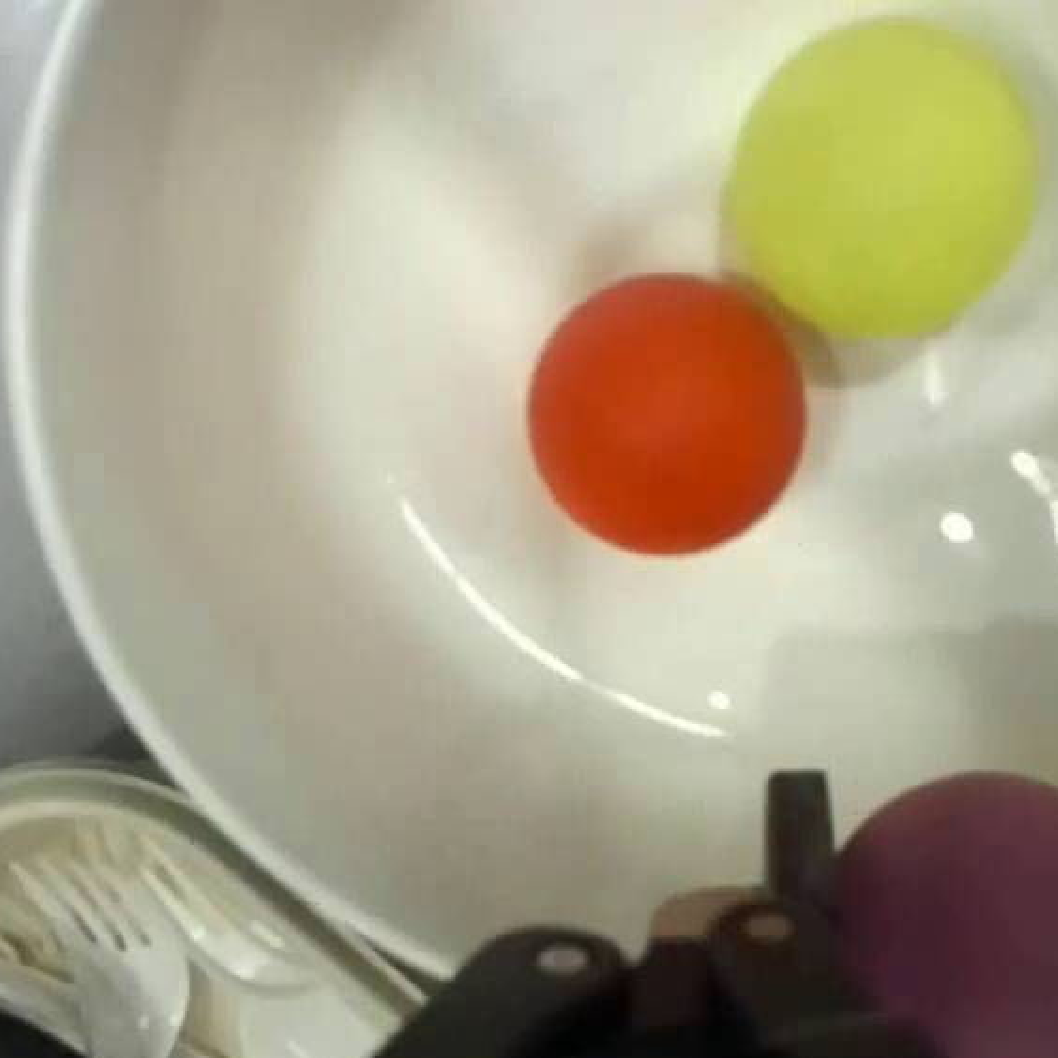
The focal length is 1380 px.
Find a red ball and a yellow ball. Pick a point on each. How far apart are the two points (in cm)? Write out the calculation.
Red ball: pixel (666, 413), depth ≈ 18.6 cm
Yellow ball: pixel (885, 178), depth ≈ 17.1 cm
Difference across the image ≈ 3.8 cm
Depth difference = 18.6 - 17.1 = 1.5 cm
Distance = sqrt(difference across the image^2 + depth difference^2) = sqrt(3.8^2 + 1.5^2) = 4.1 cm
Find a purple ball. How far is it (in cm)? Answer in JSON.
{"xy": [1000, 955], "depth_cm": 14.0}
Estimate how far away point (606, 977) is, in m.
0.117
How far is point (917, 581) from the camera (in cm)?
22.3
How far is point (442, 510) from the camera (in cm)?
20.0
